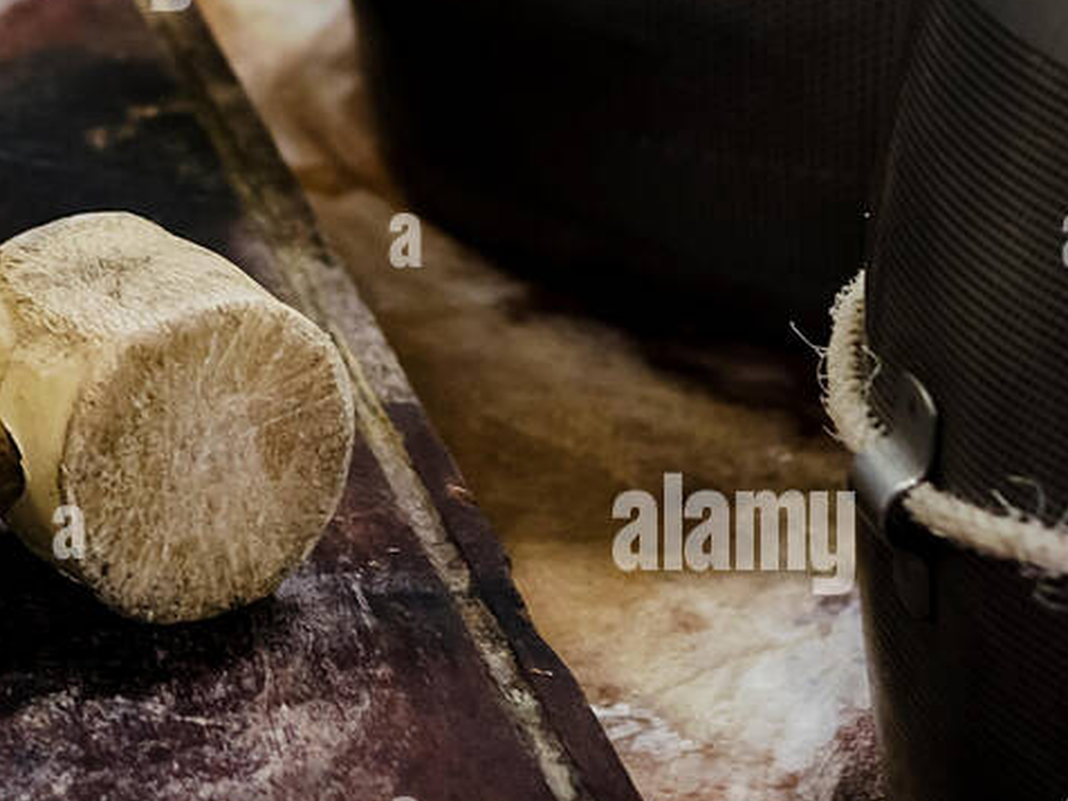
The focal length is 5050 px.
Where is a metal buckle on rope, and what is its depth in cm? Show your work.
Position in the image: (898, 476)
Opposite edges: (889, 364), (907, 604)
Size in pixels = sqrt((907 - 889)**2 + (604 - 364)**2) = 241 px
Actual size ~ 5.5 cm
Depth = focal length * actual size / size in pixels = 5050 * 5.5 / 241 = 115.2 cm
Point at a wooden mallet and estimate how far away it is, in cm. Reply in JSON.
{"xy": [14, 422], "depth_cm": 122.8}
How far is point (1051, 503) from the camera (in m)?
1.107
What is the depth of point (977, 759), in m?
1.144
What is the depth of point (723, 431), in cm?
151.4
